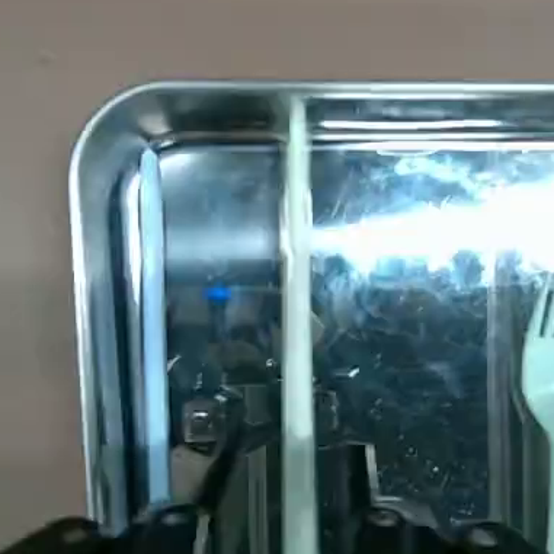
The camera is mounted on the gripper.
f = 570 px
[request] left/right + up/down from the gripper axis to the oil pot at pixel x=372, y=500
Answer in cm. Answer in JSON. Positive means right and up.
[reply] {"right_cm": null, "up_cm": null}
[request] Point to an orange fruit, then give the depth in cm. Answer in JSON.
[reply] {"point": null, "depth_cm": null}
